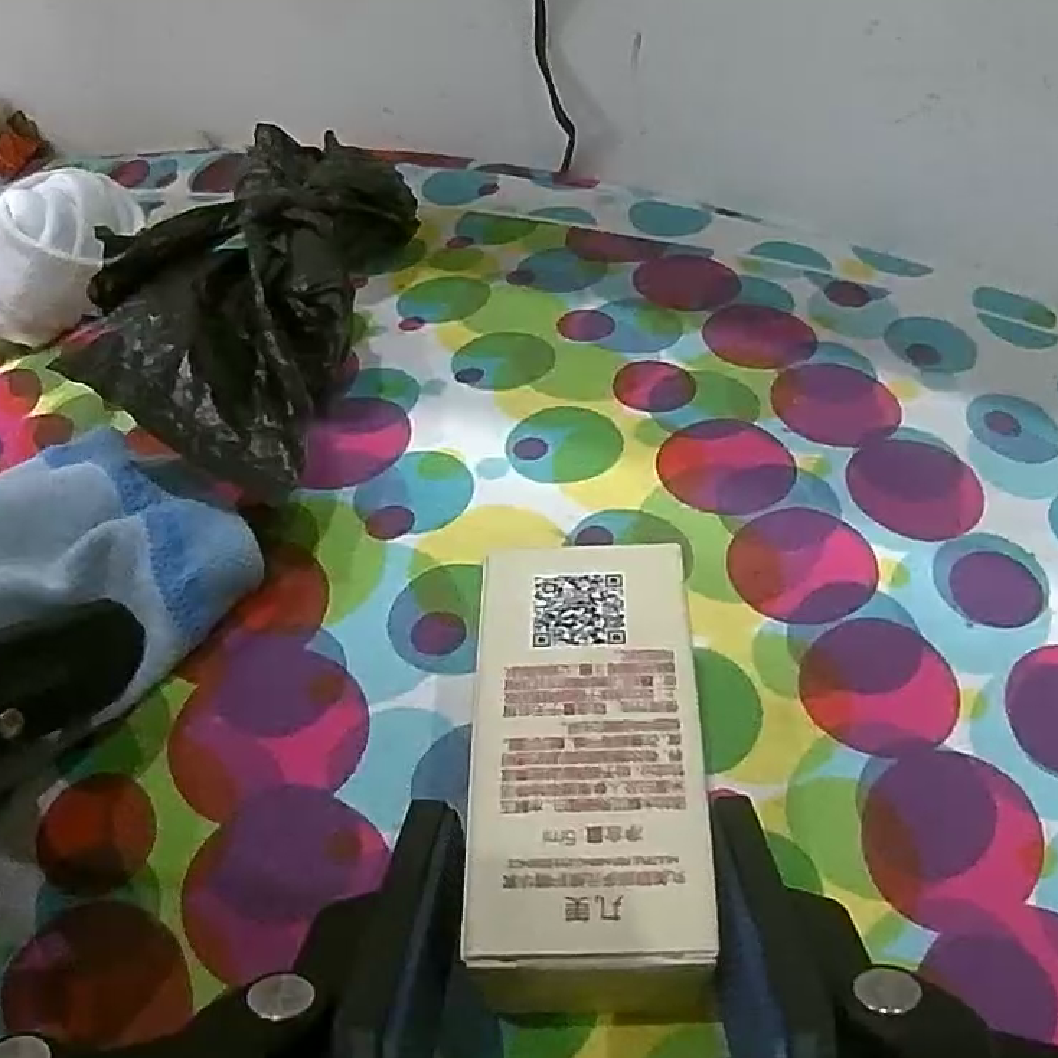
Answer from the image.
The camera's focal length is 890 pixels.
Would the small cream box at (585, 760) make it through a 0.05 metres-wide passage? Yes
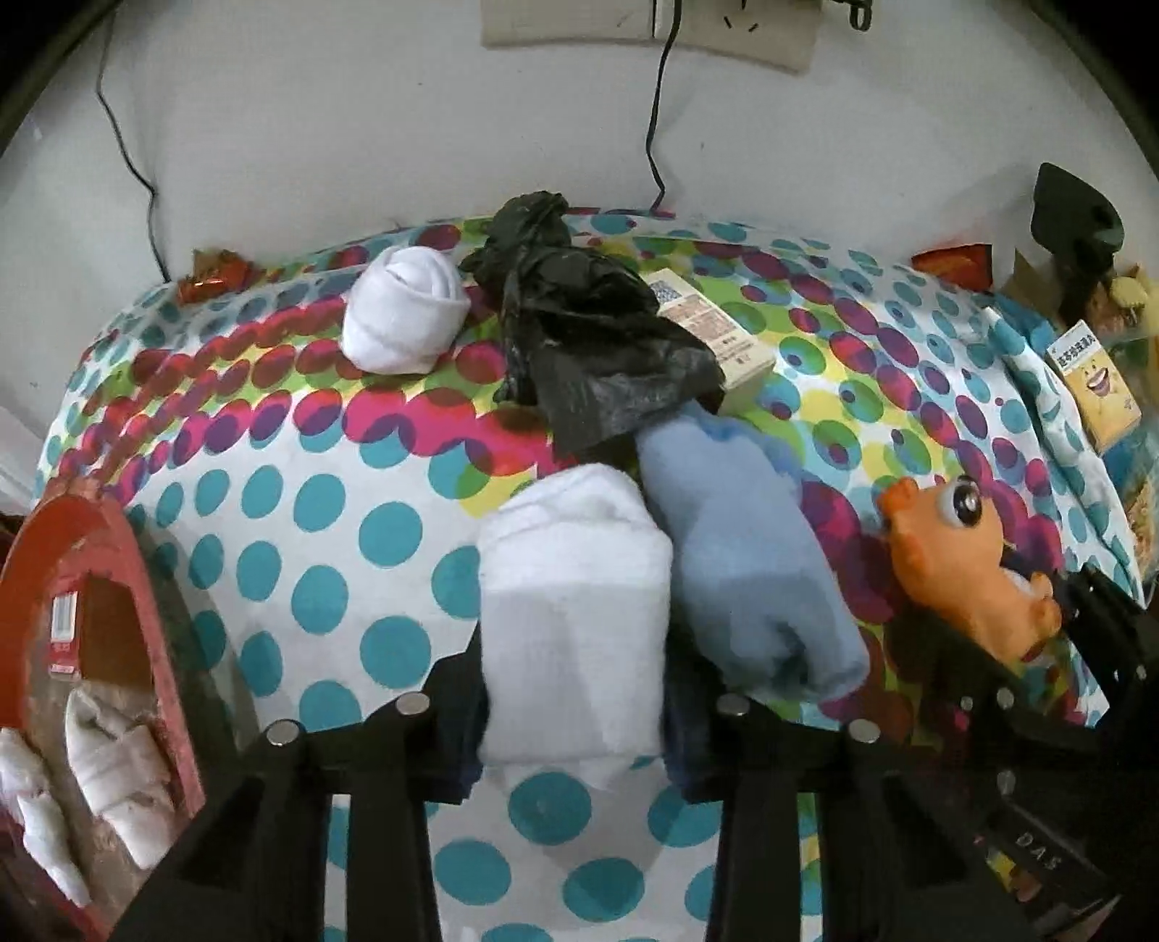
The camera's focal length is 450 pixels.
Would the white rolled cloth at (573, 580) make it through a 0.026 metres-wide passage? No
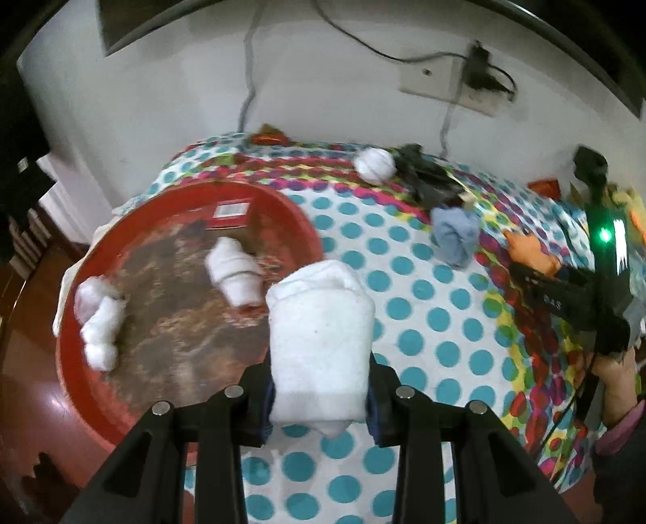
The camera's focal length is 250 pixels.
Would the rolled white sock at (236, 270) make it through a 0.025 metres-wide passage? No
